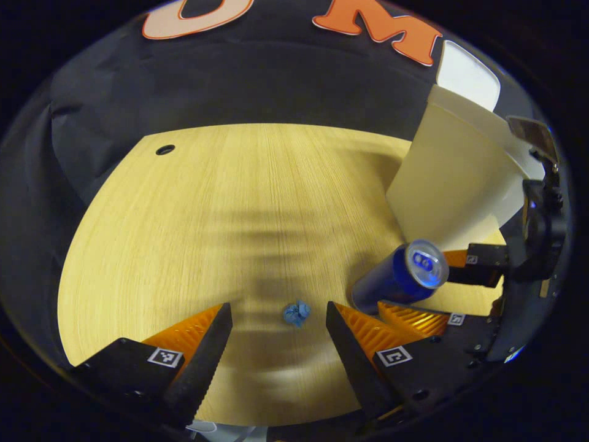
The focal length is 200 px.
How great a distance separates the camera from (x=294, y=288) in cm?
17.5

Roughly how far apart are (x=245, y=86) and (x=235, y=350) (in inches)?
18.81

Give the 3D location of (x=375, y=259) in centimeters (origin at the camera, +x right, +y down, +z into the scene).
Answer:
(9.1, 4.8, 20.3)

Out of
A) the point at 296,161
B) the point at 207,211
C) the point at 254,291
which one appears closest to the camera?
the point at 254,291

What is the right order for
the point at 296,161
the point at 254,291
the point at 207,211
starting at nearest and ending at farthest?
the point at 254,291 < the point at 207,211 < the point at 296,161

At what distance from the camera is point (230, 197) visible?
0.24m

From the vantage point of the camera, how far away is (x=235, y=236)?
20.6 centimetres

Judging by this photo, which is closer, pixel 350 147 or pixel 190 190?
pixel 190 190

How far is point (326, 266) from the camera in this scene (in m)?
0.19

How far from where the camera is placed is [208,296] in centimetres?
15.7

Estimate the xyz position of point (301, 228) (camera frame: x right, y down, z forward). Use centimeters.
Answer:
(0.8, 1.0, 22.3)

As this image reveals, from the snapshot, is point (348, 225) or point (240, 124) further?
point (240, 124)

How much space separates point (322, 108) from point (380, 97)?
0.16m

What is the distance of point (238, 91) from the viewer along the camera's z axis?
313 mm

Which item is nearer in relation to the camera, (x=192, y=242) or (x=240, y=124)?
(x=192, y=242)

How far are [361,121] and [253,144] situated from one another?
304mm

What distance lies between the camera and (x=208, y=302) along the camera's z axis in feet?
0.50

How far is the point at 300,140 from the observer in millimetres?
364

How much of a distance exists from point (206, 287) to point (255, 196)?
0.14 metres

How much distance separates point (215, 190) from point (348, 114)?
0.39 metres

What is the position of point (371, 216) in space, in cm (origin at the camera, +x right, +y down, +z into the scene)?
(10.2, -0.7, 24.7)

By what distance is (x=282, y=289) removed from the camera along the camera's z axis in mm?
173

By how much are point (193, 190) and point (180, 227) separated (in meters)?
0.07
